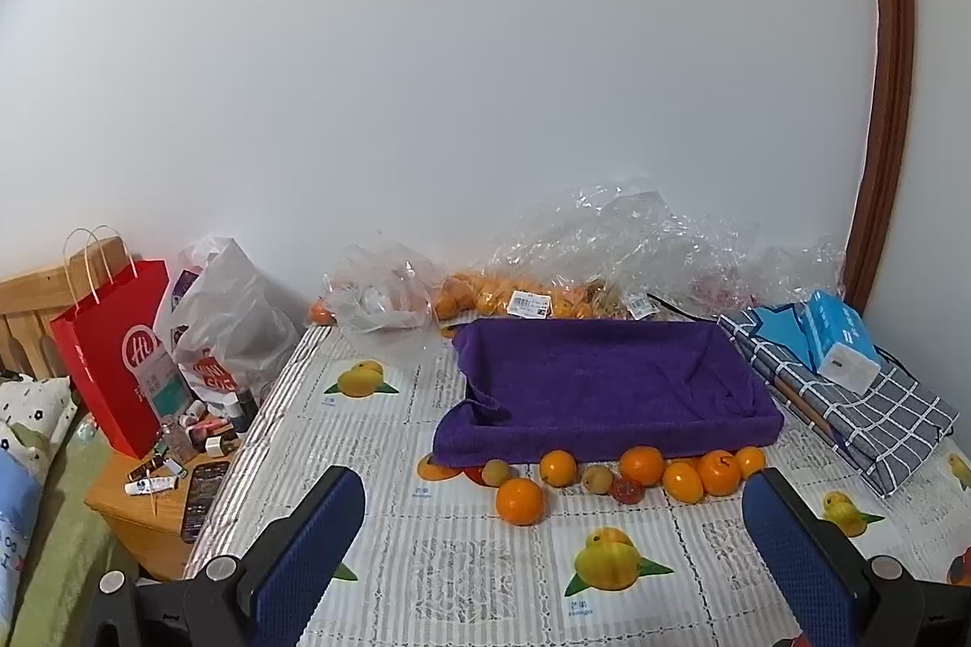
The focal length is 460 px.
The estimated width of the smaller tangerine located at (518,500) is 4.0cm.
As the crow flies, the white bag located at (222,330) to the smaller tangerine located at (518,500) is 51.1cm.
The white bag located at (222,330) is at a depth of 53.4cm.
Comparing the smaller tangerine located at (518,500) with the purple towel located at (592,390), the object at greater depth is the purple towel.
